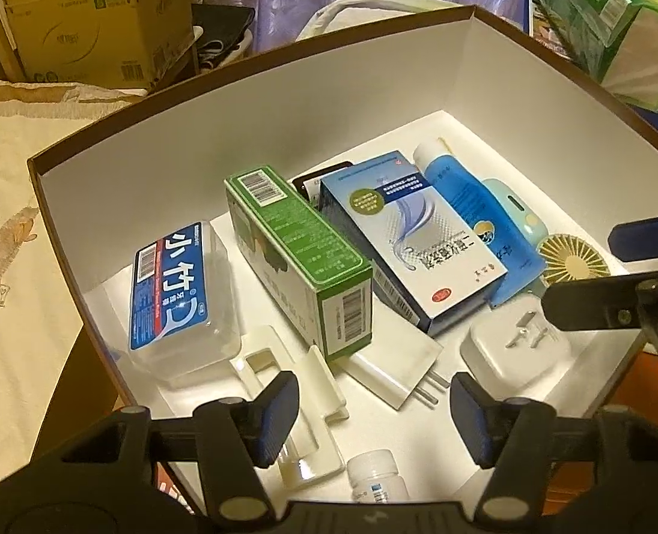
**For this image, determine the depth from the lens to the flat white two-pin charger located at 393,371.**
0.236 m

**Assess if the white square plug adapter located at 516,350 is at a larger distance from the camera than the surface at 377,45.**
no

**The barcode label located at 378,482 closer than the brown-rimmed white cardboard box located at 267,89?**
yes

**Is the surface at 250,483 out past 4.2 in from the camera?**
no

